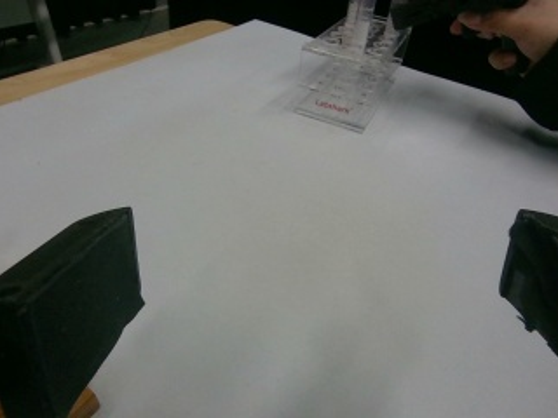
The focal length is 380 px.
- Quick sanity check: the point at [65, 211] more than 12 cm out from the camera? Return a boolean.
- true
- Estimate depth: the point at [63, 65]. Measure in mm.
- 489 mm
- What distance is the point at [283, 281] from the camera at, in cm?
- 24.7 cm
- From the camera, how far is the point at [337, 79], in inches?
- 15.2 in
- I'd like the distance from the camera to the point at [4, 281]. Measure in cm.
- 6.1 cm
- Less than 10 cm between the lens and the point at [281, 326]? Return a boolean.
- false
